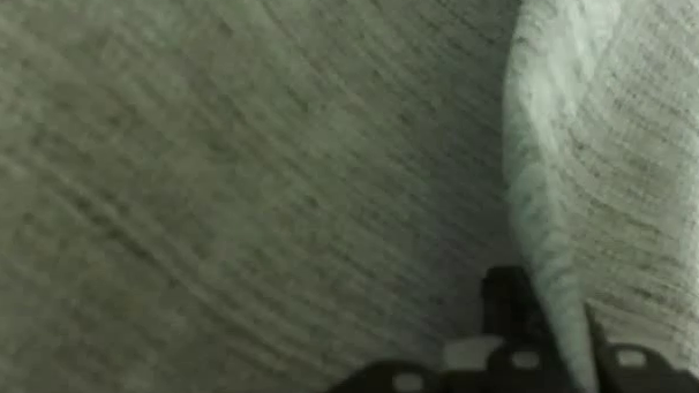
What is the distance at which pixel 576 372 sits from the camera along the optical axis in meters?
0.124

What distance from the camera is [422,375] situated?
12.1cm

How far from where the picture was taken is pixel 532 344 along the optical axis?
13.2cm

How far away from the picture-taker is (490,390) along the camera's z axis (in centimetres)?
11.9

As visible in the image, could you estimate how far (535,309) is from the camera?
5.68 inches

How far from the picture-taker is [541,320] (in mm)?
140
